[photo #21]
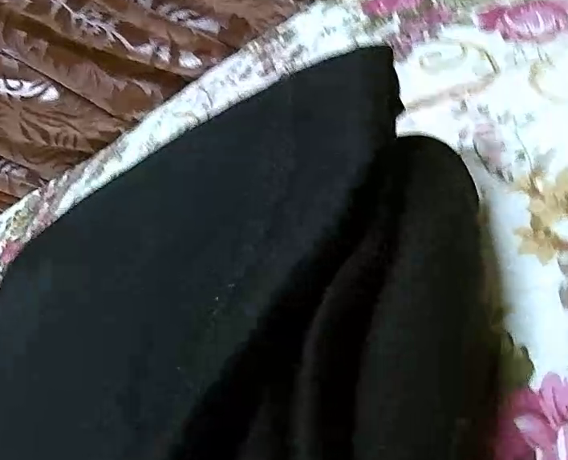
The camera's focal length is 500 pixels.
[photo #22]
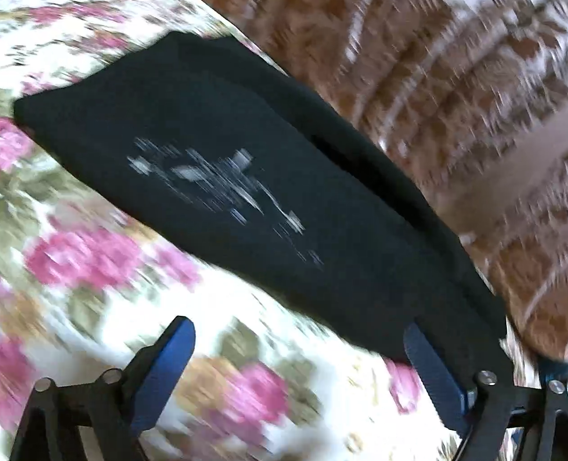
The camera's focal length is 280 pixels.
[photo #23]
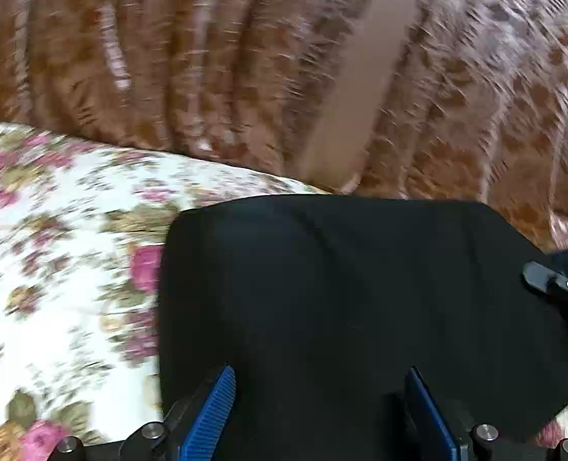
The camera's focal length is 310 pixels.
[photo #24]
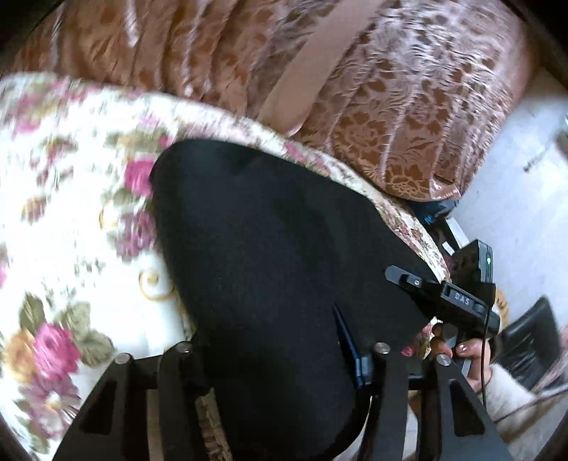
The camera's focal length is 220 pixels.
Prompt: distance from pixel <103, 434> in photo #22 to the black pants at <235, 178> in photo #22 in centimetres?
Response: 17.3 cm

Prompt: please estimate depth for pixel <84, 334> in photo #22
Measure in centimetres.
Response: 8.5 cm

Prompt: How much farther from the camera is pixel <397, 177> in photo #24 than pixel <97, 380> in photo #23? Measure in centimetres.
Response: 53.2 cm

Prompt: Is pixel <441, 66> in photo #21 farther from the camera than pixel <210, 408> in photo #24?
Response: yep

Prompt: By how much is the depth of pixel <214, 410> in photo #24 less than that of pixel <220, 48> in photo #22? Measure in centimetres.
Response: 18.0 cm

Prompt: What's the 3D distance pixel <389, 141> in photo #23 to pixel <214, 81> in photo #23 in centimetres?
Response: 35.9 cm

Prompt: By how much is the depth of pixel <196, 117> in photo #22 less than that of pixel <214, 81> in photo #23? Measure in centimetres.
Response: 28.3 cm

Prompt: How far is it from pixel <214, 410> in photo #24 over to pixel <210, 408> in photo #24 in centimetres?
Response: 0.3 cm

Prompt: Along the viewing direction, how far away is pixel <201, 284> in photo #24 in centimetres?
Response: 12.0 cm

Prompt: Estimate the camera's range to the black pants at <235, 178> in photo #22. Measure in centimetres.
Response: 19.2 cm

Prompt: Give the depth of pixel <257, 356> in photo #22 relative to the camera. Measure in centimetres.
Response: 12.8 cm

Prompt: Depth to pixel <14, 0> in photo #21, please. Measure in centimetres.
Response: 48.0 cm

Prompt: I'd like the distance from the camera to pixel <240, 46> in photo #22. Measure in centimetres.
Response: 36.0 cm

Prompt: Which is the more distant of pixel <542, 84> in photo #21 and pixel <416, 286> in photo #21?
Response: pixel <542, 84> in photo #21

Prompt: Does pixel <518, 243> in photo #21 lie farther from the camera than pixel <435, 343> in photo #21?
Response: yep

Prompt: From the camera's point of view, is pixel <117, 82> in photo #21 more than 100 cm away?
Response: nope

